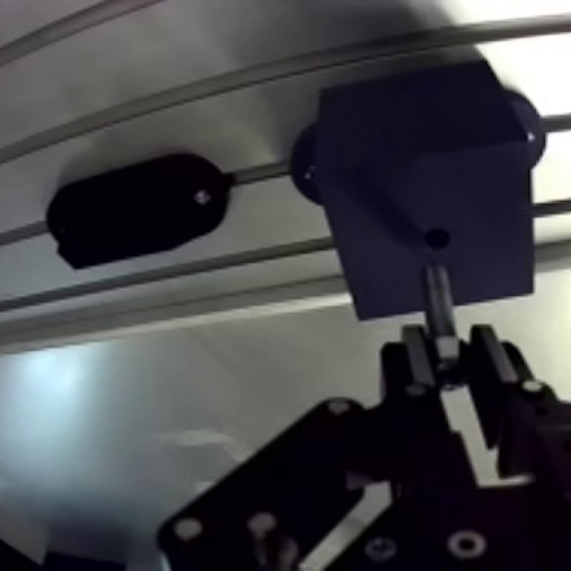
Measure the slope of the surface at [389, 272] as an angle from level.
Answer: 2 degrees
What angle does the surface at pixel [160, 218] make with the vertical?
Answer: 69 degrees
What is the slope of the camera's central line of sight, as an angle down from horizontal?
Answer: 48 degrees
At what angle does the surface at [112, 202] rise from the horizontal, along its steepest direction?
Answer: 38 degrees
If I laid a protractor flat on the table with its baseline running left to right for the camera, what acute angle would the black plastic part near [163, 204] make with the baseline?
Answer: 15 degrees
